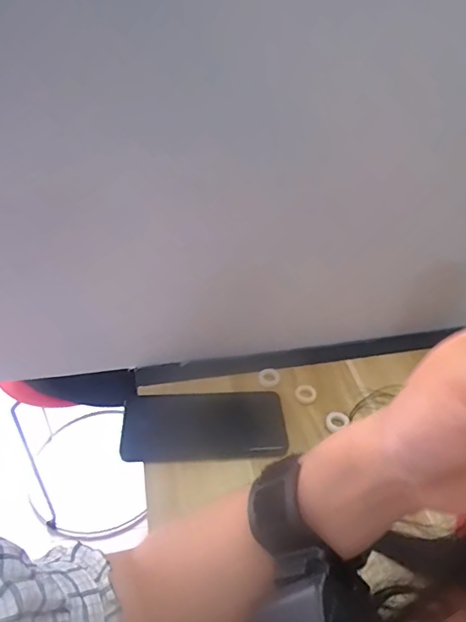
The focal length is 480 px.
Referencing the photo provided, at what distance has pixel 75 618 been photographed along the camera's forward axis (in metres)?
0.257

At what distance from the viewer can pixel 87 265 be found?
1.416ft

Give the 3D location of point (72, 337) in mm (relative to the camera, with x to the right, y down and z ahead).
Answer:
(-179, 30, 533)

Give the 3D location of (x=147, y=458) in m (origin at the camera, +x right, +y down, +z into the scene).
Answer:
(-0.081, 0.140, 0.453)

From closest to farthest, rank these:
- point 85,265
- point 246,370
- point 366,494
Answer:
point 366,494 → point 85,265 → point 246,370

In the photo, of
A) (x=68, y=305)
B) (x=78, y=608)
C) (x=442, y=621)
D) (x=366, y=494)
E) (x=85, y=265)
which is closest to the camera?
(x=366, y=494)

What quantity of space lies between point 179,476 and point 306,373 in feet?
0.614

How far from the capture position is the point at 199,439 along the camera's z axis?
0.468 m

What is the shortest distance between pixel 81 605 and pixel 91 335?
0.315m

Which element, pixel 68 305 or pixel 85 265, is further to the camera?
pixel 68 305

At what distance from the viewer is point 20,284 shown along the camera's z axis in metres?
0.445

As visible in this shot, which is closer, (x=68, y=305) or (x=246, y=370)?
(x=68, y=305)

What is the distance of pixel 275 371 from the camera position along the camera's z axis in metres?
0.535

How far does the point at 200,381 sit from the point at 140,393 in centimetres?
6.7

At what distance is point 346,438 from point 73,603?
17.8 cm

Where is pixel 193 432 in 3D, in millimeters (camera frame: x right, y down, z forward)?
(-39, 120, 472)

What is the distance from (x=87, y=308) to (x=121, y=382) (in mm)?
100

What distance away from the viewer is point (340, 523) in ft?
0.743

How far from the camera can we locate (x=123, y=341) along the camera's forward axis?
1.835 ft

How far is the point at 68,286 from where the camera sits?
45.8cm

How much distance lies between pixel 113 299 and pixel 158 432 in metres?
0.143

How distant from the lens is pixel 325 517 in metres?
0.228

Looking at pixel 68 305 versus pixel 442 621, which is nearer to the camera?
pixel 442 621
